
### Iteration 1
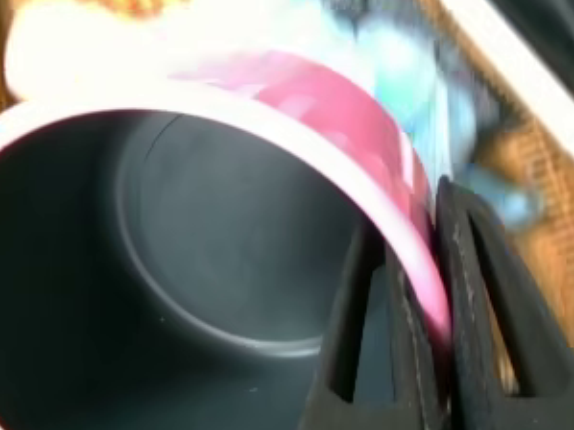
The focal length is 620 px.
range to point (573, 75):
26 centimetres

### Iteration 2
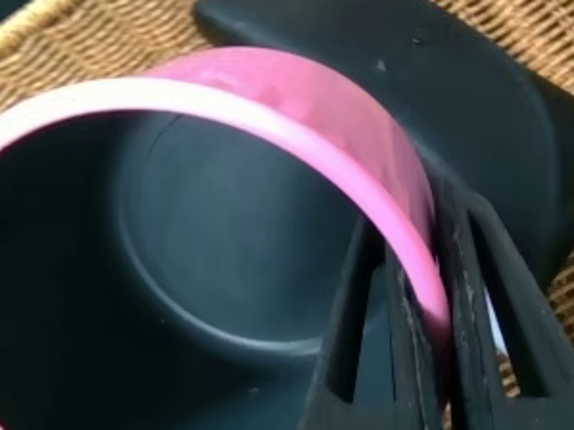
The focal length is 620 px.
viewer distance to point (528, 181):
19 centimetres

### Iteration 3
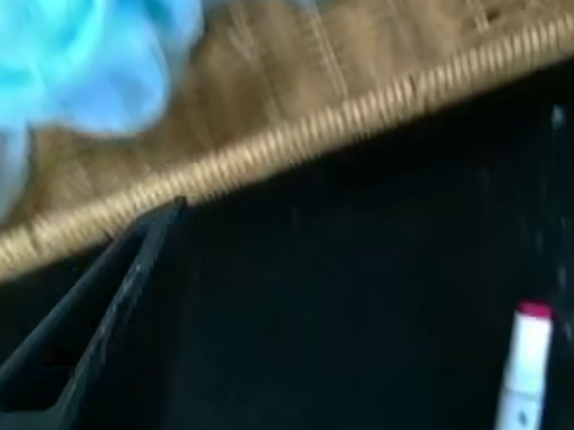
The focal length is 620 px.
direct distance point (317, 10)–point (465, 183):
9 centimetres
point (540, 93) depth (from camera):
25 centimetres
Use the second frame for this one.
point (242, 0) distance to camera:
25 centimetres
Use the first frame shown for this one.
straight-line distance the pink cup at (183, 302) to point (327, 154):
7 centimetres
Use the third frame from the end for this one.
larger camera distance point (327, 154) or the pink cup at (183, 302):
the pink cup at (183, 302)
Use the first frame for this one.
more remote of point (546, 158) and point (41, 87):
point (41, 87)
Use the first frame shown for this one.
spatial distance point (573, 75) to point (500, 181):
6 centimetres
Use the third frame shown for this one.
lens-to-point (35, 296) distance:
29 centimetres
